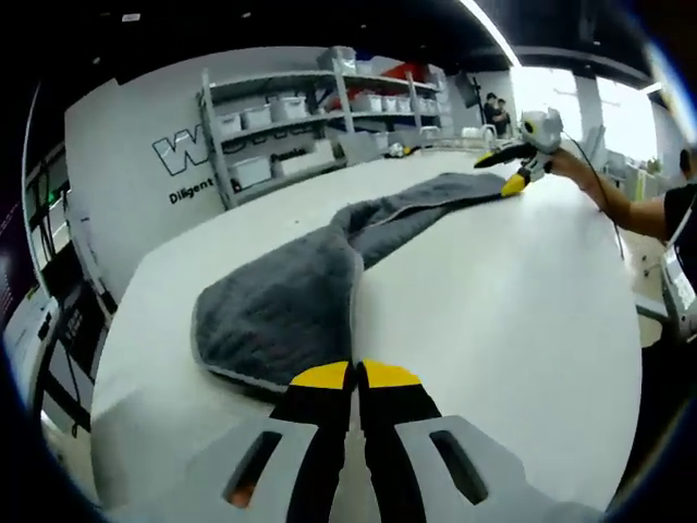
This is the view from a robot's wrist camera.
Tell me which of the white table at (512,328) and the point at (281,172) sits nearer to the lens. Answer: the white table at (512,328)
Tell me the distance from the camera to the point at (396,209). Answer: roughly 1.2ft
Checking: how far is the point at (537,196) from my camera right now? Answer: roughly 1.3ft
